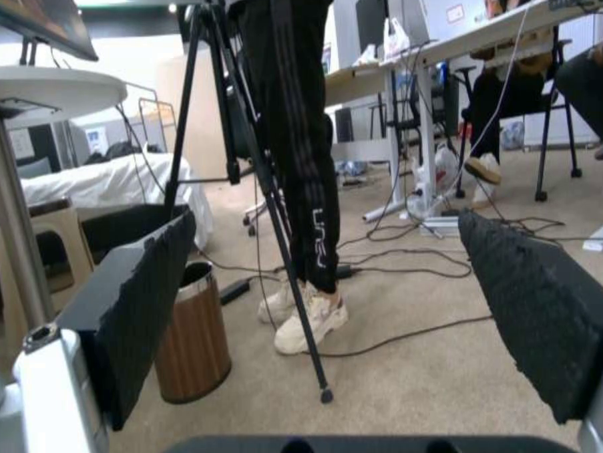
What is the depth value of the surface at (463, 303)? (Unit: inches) 41.2
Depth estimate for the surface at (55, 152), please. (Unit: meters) 3.975
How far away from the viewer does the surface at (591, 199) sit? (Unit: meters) 1.552
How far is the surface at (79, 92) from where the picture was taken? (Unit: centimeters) 92.1
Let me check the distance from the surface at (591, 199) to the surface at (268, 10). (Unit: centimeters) 167.5
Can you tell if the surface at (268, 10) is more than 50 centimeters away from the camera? Yes.
